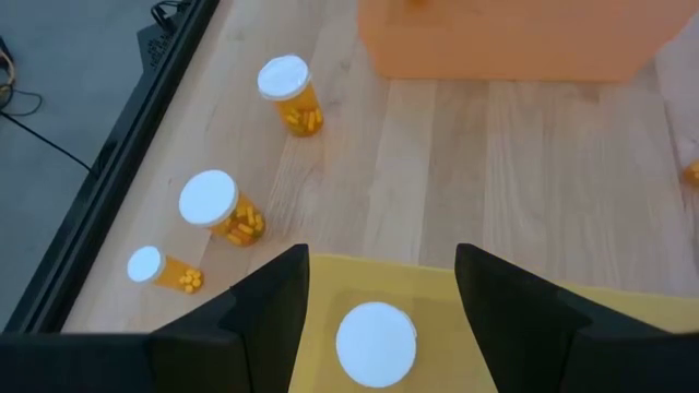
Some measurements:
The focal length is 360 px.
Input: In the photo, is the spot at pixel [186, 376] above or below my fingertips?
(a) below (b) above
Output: a
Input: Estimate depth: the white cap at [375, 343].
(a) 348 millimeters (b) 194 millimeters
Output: b
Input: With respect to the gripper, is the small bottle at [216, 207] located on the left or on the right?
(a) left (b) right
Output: a
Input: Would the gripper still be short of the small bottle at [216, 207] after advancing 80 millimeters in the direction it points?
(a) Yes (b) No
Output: a
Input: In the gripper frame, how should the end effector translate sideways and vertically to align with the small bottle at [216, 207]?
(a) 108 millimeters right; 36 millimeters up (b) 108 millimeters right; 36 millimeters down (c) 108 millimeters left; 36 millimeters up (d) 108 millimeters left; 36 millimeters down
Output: d
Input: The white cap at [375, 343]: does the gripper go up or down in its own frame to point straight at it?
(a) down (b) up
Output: a
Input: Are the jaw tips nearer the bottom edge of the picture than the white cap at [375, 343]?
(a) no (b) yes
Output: a
